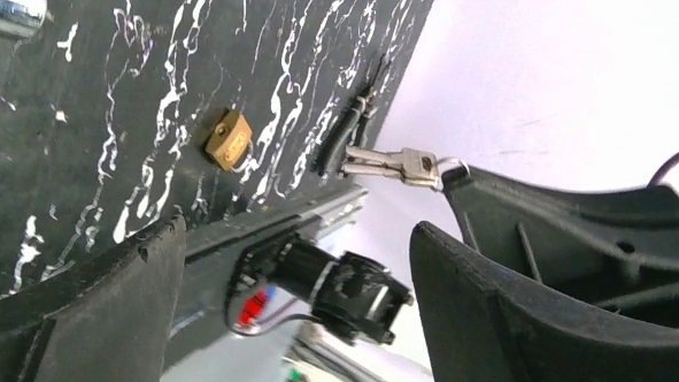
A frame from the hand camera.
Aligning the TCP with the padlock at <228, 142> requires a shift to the left.
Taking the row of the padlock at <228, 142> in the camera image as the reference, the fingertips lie below it.
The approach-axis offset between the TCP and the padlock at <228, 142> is 0.156 m.
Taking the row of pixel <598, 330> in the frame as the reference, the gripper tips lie above it.
